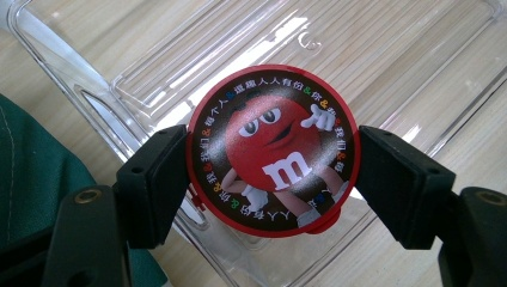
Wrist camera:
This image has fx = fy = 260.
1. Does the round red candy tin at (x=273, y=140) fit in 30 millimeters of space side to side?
no
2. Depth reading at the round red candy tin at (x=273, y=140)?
~89 millimeters
